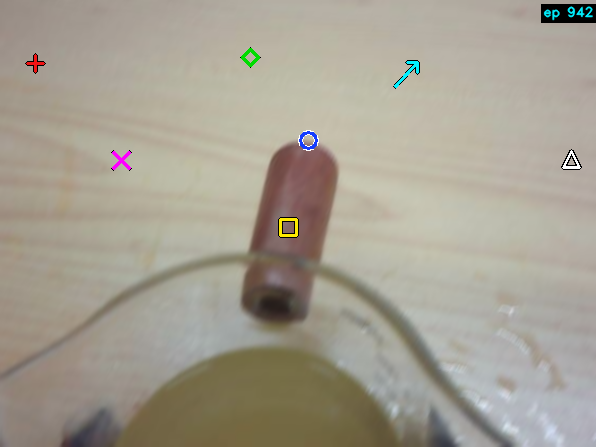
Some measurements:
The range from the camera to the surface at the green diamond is 26.6 centimeters.
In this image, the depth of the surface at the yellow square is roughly 10.4 centimeters.
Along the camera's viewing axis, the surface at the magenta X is 20.1 centimeters out.
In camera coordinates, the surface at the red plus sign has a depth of 26.5 centimeters.
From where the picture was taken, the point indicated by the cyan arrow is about 25.6 centimeters away.
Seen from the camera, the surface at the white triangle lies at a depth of 19.4 centimeters.
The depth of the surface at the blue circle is 20.8 centimeters.
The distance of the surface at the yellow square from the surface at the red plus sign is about 22.9 centimeters.
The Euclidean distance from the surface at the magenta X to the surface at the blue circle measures 7.7 centimeters.
